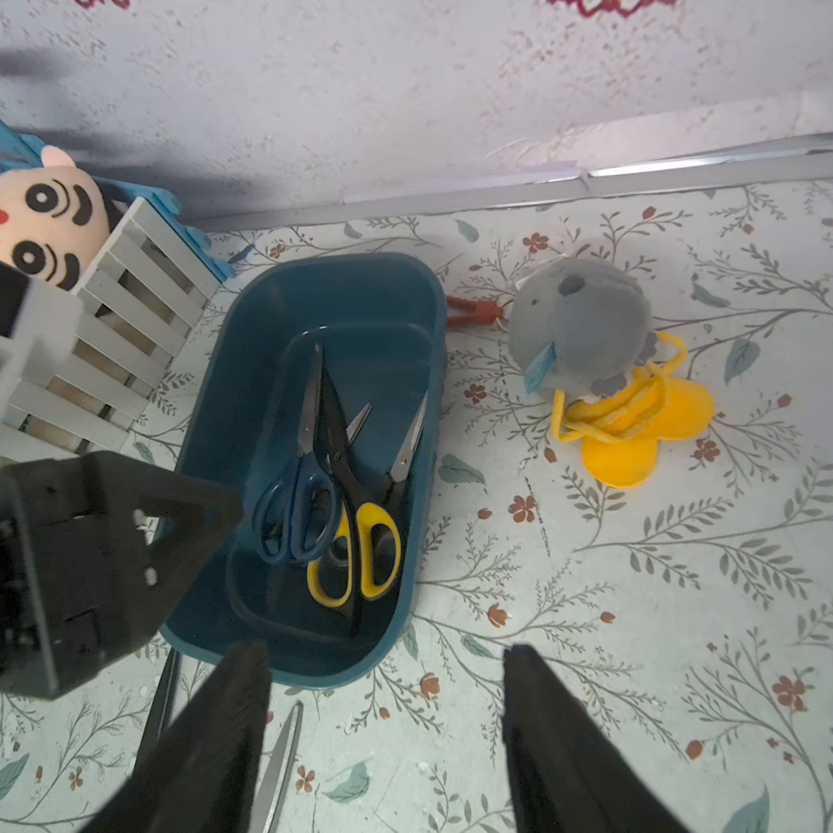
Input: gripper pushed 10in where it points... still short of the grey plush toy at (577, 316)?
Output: No
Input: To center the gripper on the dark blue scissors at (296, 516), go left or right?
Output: That's left.
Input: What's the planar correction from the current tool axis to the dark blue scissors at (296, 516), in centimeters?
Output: Go 6.0cm left and 11.4cm down.
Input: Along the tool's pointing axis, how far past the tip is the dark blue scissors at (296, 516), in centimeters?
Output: Around 19.0cm to go.
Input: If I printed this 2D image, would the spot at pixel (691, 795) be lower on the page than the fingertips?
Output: Yes.
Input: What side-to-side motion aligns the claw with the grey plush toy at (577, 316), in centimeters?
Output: Maybe 10.3cm right.
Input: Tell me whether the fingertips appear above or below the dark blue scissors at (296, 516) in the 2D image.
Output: The fingertips appear below the dark blue scissors at (296, 516) in the 2D image.
